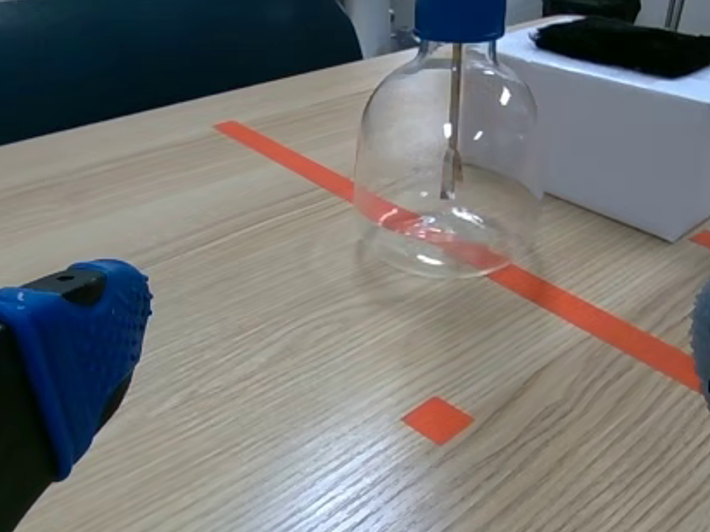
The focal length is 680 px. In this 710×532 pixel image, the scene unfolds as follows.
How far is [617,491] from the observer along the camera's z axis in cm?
22.6

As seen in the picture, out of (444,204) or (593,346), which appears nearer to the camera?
(593,346)

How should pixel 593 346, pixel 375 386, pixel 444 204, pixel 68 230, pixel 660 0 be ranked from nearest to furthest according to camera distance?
pixel 375 386, pixel 593 346, pixel 444 204, pixel 68 230, pixel 660 0

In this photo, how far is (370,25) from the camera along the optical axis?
7.787 ft

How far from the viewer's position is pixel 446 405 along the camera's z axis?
0.262 m

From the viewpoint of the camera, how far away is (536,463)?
0.236 meters

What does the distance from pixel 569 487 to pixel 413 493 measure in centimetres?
5.3

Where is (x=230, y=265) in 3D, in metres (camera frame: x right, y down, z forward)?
(-0.064, 0.000, 0.349)

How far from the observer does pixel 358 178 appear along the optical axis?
0.342 meters

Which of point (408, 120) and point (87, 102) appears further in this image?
point (87, 102)

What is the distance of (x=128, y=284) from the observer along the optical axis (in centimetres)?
10.5

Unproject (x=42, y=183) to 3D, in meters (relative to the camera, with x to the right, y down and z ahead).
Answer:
(-0.198, -0.052, 0.432)

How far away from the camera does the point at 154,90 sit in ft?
1.929

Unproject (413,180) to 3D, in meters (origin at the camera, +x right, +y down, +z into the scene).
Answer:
(0.027, -0.039, 0.312)

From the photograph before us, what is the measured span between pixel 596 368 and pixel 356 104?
346 mm

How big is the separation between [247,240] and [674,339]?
0.713 feet

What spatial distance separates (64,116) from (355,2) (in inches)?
77.39

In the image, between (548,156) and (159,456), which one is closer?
(159,456)

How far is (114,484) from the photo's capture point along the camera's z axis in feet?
0.746

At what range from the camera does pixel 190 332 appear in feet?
0.988

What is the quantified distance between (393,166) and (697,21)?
261.8 cm

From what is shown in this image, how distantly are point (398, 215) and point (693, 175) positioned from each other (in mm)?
159

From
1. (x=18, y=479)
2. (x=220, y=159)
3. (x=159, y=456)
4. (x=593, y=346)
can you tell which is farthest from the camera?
(x=220, y=159)
